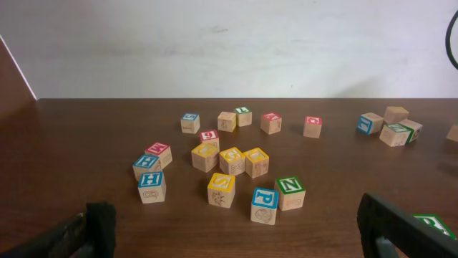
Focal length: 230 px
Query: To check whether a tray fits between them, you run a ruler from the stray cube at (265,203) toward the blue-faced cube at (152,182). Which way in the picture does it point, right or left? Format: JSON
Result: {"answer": "left"}
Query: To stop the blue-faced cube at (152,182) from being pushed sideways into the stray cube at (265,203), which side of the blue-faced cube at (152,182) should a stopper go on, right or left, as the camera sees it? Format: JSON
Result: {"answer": "right"}
